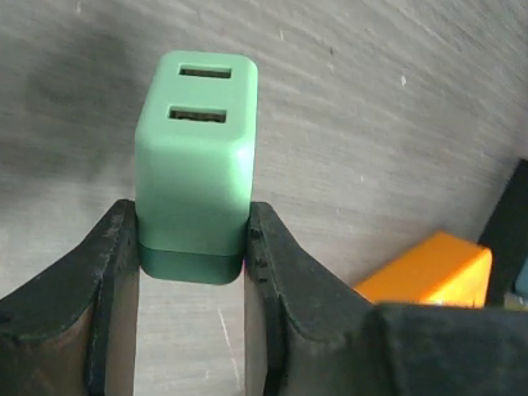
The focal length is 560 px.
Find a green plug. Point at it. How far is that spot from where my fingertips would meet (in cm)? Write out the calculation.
Where the fingertips would meet: at (187, 215), depth ≈ 14.9 cm
Green plug: at (198, 116), depth ≈ 12.2 cm
Ahead = object depth − fingertip depth = 12.2 − 14.9 = -2.7 cm
Right of the fingertips ≈ 0.3 cm
Down from the fingertips ≈ -2.5 cm
Total distance = √(ahead² + right² + down²) = √((-2.7)² + 0.3² + (-2.5)²) = 3.7 cm
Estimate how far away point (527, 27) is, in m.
0.35
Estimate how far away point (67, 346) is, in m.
0.06
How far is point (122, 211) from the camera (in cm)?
13.3
